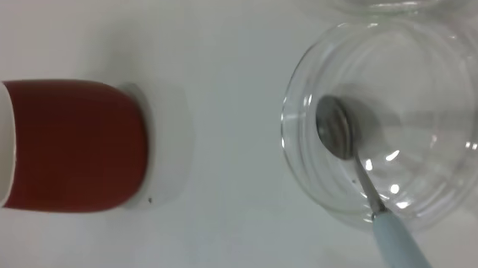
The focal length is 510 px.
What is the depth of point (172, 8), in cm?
32.5
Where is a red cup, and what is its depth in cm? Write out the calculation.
Position in the image: (66, 143)
Edges: (65, 80), (65, 211)
Span in the image = 211 - 80 = 131 px
True span ~ 8.7 cm
Distance = focal length * true span / span in the image = 510 * 8.7 / 131 = 33.9 cm
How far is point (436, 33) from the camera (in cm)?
18.7
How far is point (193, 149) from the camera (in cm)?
31.1
